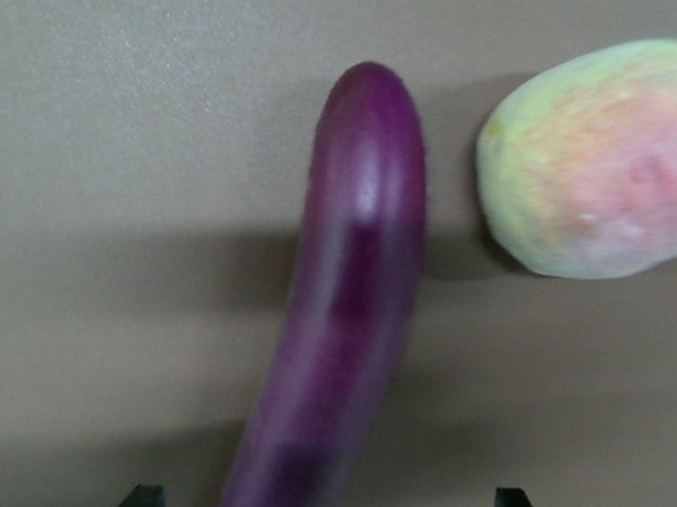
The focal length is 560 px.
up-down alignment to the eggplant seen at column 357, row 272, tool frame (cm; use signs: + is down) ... -6.7
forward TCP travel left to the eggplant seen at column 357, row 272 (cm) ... 0.7
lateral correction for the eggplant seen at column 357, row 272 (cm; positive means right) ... 0.7
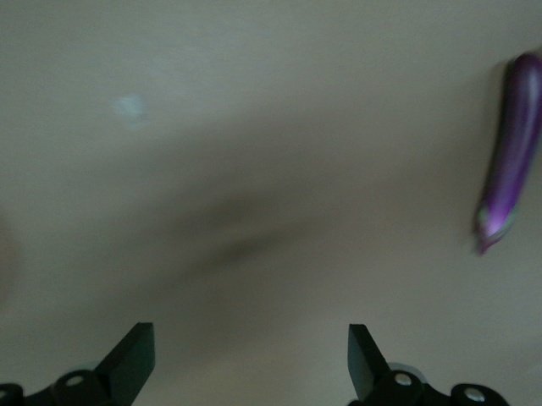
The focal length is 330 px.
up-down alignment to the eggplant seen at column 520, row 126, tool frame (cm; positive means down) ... -13.5
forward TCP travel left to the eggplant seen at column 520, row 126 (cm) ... 22.1
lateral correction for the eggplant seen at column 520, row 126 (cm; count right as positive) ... 29.2
